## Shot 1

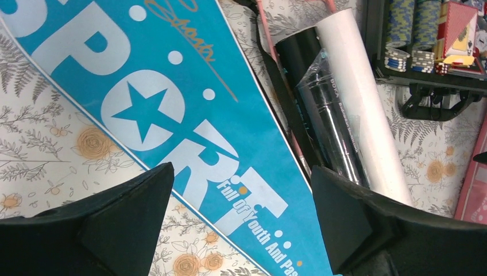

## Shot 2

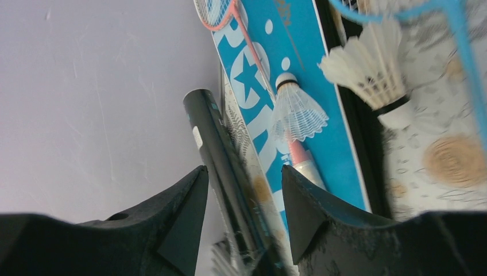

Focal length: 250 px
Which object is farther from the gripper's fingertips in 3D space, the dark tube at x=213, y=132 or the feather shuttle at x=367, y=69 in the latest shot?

dark tube

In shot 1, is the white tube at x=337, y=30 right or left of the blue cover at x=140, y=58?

right

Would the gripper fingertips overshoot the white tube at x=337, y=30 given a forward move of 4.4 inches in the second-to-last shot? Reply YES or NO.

NO.

